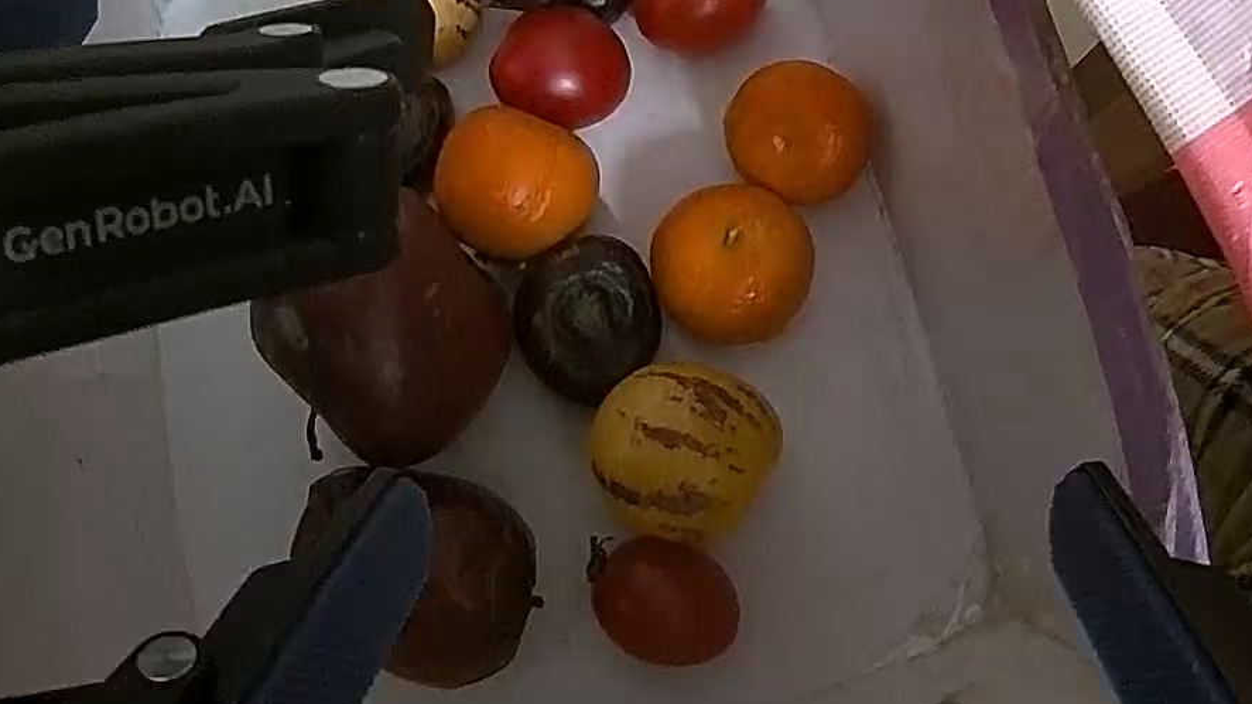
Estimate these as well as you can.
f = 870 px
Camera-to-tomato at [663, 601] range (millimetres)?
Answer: 204 millimetres from the camera.
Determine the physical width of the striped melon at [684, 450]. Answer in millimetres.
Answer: Roughly 45 millimetres.
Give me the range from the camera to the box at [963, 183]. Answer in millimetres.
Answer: Approximately 194 millimetres.
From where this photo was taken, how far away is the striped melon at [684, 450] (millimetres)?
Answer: About 205 millimetres.
